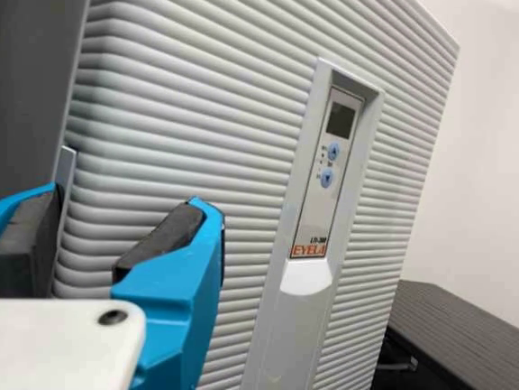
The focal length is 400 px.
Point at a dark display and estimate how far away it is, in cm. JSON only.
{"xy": [341, 119], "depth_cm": 27.4}
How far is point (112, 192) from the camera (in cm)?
18.1
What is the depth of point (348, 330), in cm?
33.6
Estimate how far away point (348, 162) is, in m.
0.29
